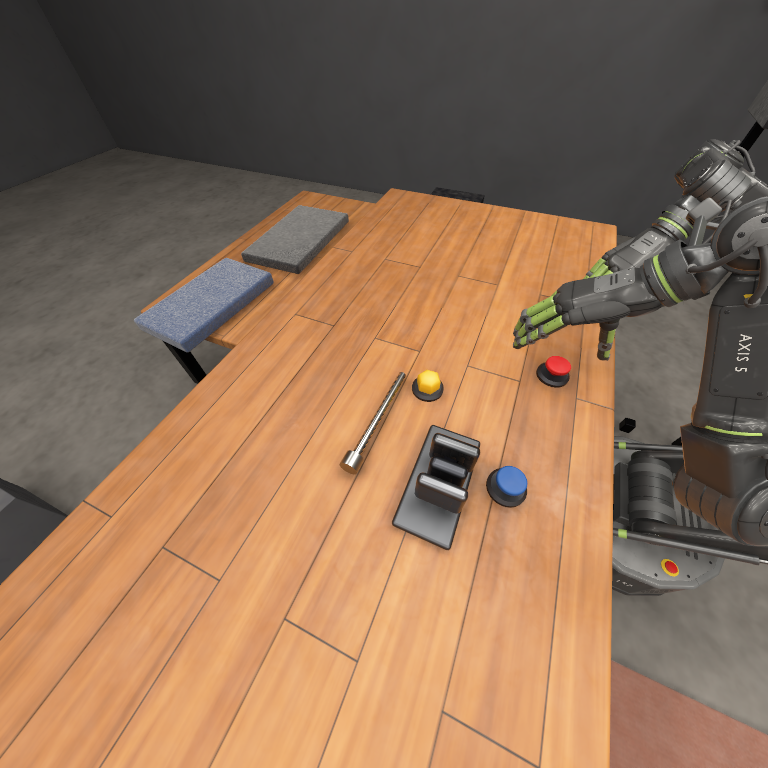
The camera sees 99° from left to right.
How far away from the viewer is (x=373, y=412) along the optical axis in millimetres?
756

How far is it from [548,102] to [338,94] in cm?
165.9

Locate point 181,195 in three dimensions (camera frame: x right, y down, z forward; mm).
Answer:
(-2017, -1877, 3269)

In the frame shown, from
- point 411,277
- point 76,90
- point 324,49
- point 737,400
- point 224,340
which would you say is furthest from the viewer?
point 76,90

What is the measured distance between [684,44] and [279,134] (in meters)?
3.07

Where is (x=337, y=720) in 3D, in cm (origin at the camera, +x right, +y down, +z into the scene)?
(-6.4, 46.1, 44.9)

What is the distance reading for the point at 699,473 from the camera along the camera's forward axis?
39.0 cm

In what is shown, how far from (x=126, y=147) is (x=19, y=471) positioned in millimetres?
4511

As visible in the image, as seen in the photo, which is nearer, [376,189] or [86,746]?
[86,746]

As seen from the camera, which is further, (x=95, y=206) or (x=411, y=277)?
(x=95, y=206)

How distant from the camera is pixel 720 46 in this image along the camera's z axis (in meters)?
1.83

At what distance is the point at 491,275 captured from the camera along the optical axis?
1.07 m

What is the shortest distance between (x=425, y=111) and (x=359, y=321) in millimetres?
2593

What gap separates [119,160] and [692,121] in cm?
548.9

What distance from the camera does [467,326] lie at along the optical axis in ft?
3.04

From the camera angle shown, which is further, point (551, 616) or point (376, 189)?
point (376, 189)

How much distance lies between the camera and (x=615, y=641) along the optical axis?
108.9 cm

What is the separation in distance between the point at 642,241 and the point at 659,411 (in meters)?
1.44

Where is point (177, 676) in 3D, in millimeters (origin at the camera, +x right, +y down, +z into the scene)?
(-302, 428, 480)

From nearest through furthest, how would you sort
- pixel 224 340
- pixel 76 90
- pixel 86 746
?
1. pixel 86 746
2. pixel 224 340
3. pixel 76 90

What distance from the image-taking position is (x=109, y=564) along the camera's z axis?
0.57 meters

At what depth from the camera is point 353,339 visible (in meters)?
0.90

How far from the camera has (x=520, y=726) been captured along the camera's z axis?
443 mm
